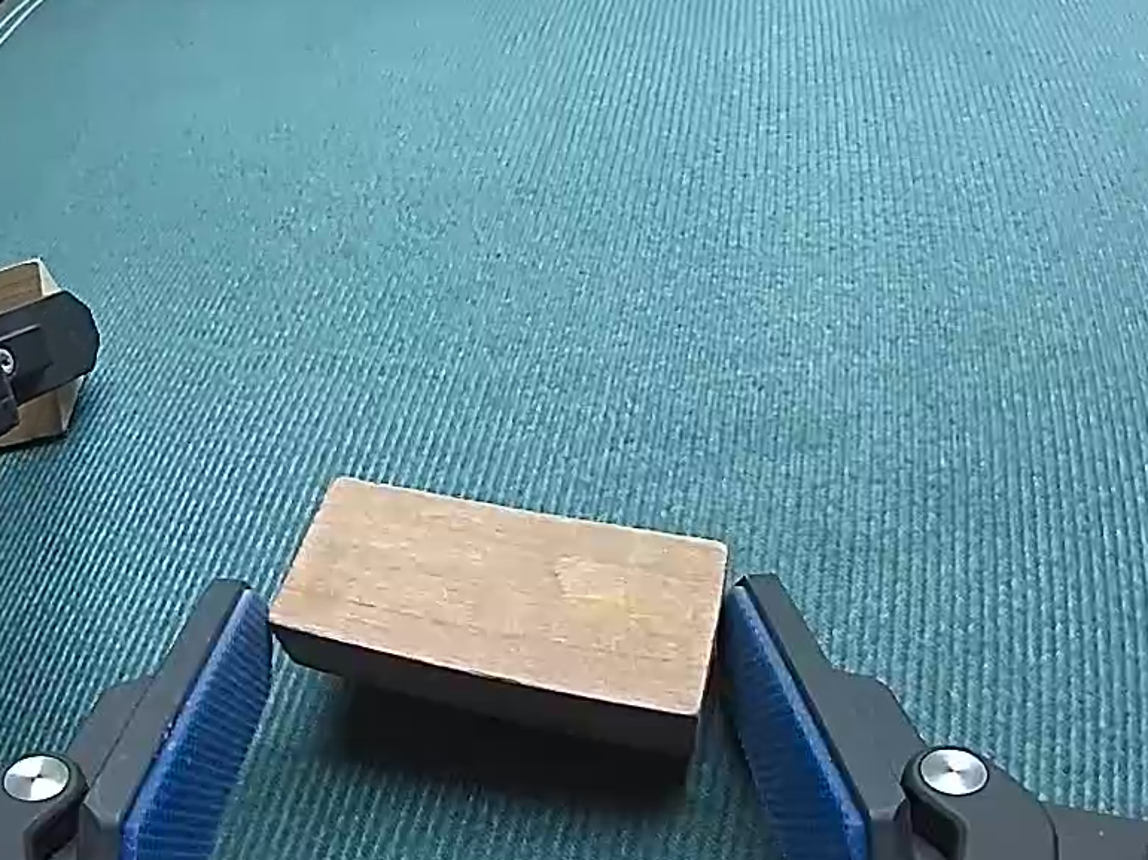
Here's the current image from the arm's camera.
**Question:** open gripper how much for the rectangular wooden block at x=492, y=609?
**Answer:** 28 mm

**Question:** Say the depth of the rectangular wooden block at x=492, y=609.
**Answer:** 116 mm

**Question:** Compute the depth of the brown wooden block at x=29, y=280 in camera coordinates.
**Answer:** 185 mm

